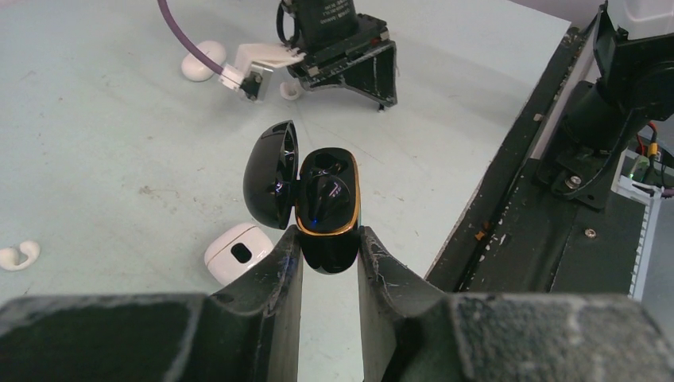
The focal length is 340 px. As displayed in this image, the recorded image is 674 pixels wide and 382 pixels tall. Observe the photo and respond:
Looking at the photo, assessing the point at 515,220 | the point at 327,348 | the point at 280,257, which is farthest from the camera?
the point at 515,220

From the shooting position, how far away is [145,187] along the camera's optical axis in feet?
1.107

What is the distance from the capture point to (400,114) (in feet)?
1.335

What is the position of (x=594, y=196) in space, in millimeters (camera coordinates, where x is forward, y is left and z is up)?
(338, -255, -4)

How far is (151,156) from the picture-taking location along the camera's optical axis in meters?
0.360

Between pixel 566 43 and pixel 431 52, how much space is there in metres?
0.223

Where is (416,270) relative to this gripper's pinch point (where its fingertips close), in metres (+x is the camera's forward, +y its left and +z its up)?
(0.151, -0.070, -0.051)

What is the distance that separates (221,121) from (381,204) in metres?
0.207

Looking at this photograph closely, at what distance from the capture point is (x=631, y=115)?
0.314 metres

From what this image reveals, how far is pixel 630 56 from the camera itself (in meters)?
0.276

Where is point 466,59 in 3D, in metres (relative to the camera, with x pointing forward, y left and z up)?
(0.473, -0.177, 0.184)

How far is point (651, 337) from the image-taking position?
32mm

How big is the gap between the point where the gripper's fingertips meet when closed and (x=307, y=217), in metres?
0.036

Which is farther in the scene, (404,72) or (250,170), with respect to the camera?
(404,72)

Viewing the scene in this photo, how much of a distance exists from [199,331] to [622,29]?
367mm

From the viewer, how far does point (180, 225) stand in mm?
316

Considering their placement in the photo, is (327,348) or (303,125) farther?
(303,125)

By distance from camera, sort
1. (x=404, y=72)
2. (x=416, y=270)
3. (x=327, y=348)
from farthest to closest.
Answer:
(x=404, y=72) → (x=416, y=270) → (x=327, y=348)

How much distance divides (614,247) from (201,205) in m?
0.390

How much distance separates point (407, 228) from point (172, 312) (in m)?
0.301

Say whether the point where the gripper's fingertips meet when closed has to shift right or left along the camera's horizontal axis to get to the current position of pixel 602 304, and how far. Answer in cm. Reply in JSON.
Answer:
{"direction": "right", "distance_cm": 2.9}

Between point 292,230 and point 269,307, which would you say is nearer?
point 269,307

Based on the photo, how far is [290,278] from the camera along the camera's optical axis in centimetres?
9.0

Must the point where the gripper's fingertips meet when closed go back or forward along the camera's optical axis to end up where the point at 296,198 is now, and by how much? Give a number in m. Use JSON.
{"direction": "back", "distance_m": 0.028}

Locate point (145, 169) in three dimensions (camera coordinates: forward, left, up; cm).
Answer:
(35.0, 19.9, 2.3)

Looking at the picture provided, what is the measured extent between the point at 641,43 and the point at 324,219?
0.313m

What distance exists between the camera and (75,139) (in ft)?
1.209
